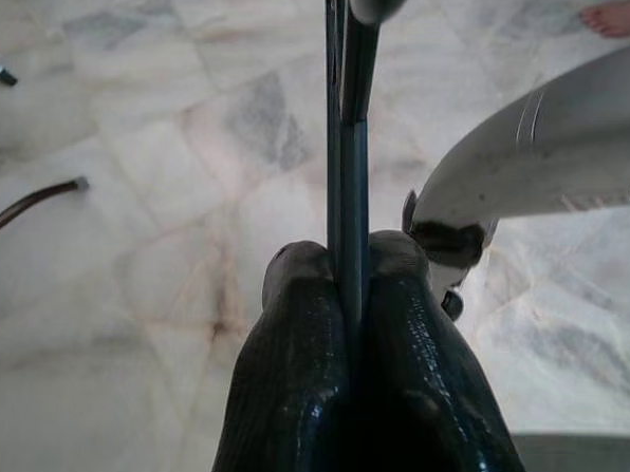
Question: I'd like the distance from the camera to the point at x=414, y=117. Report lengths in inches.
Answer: 37.7 in.

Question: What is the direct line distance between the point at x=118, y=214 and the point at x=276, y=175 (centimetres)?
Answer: 33.0 cm.

